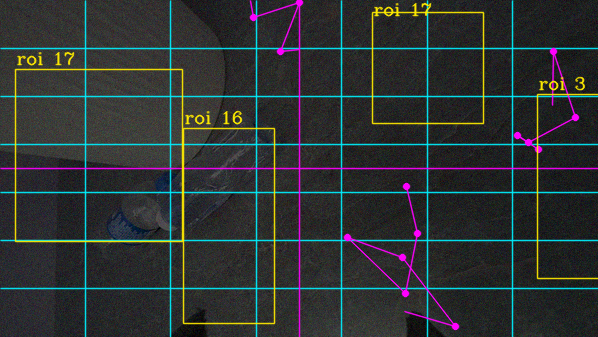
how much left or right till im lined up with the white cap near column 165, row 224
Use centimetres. 17.4 centimeters to the left
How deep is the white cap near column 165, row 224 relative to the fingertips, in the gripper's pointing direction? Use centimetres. about 18.5 centimeters
